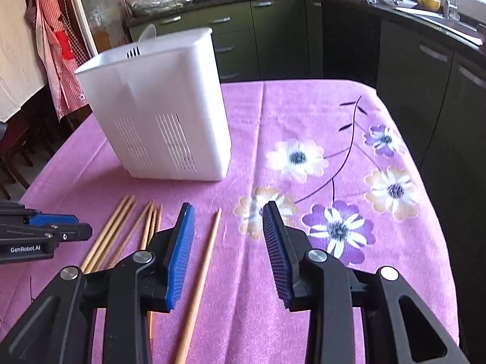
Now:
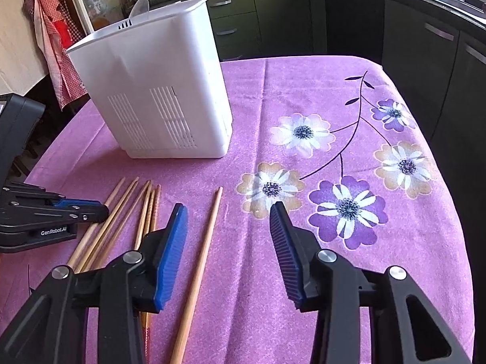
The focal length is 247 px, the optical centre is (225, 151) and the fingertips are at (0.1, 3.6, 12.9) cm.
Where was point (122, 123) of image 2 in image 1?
[126, 145]
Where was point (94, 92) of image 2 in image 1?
[100, 114]
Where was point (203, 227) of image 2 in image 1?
[203, 246]
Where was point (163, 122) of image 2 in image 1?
[166, 147]
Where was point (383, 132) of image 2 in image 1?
[374, 158]
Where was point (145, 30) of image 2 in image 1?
[153, 61]
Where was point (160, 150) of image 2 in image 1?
[161, 172]
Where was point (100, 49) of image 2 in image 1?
[108, 74]
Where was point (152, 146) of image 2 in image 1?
[154, 167]
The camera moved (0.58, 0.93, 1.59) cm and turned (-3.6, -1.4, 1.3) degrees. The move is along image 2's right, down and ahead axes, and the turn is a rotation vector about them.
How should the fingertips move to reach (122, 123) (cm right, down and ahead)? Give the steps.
In image 1: (126, 145)
Lens distortion: too large to triangulate
Estimated depth ≈ 25.3 cm
Right of the camera ≈ -11.3 cm
Down from the camera ≈ -3.0 cm
From the fingertips = (right, down, depth) - fingertips = (-11.3, -3.0, 25.3) - (0.1, 3.6, 12.9) = (-11.4, -6.6, 12.4) cm
If I closed now, would that point be between the fingertips? no
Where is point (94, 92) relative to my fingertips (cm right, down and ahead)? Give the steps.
In image 1: (100, 114)
Lens distortion: too large to triangulate
Estimated depth ≈ 22.5 cm
Right of the camera ≈ -13.6 cm
Down from the camera ≈ -6.1 cm
From the fingertips = (right, down, depth) - fingertips = (-13.6, -6.1, 22.5) - (0.1, 3.6, 12.9) = (-13.7, -9.7, 9.6) cm
If I closed now, would that point be between the fingertips? no
